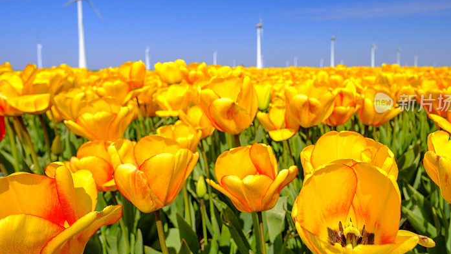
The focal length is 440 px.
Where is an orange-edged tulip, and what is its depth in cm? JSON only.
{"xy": [352, 216], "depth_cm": 28.5}
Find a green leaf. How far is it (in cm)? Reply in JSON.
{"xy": [187, 233], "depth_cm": 50.9}
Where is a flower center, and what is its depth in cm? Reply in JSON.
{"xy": [349, 235], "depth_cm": 27.4}
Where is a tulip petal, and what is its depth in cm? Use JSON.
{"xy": [76, 238], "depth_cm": 27.5}
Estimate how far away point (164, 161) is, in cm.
32.8
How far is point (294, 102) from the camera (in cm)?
52.5
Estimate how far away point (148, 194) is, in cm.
33.4
